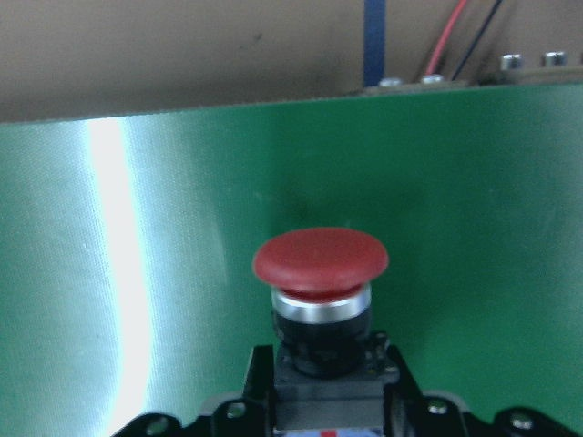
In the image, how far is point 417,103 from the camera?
0.474 ft

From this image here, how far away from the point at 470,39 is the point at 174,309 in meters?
0.183

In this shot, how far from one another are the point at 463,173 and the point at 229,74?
12.3 cm

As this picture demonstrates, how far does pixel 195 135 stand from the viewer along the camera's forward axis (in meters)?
0.150

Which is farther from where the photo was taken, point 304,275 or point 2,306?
point 2,306

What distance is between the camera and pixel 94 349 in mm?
174

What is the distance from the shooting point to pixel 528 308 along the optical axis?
166 mm

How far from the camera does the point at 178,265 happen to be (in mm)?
163

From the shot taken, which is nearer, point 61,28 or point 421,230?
point 421,230

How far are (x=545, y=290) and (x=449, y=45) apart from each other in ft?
0.395

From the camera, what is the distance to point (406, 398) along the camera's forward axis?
11.9 cm

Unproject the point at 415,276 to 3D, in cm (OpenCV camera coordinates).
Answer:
(4.7, 2.2, 16.3)

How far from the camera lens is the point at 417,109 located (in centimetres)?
14.5

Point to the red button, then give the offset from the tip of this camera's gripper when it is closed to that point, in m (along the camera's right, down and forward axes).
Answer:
[321,260], offset (-0.003, -0.045, -0.031)

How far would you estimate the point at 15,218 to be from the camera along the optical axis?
160 millimetres

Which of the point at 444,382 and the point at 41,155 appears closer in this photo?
the point at 41,155

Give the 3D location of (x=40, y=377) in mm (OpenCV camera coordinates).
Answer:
(-107, 67, 178)

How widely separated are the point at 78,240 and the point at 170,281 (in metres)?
0.038
